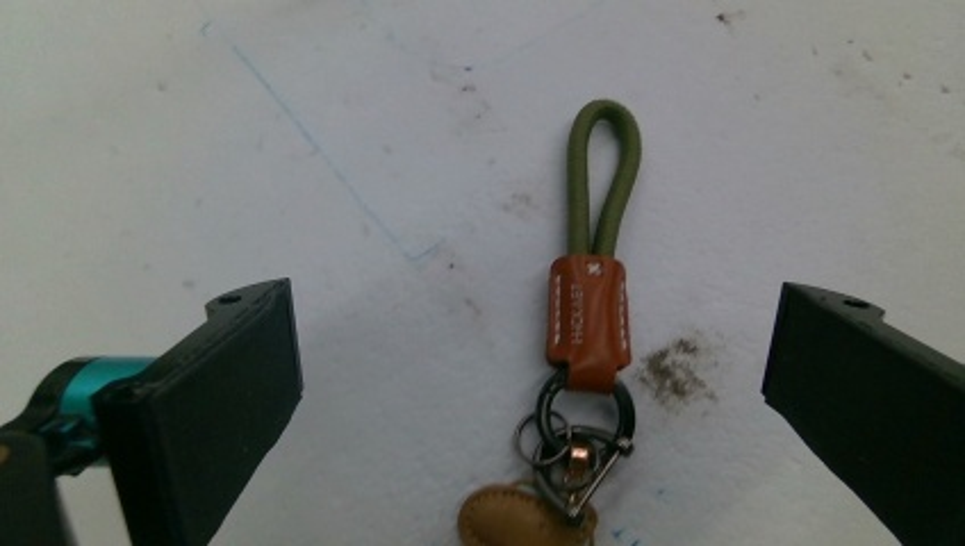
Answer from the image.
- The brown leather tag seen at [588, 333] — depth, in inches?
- 5.4 in
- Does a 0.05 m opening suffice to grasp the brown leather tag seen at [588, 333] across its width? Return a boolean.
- True
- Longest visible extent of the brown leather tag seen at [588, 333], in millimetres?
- 39 mm
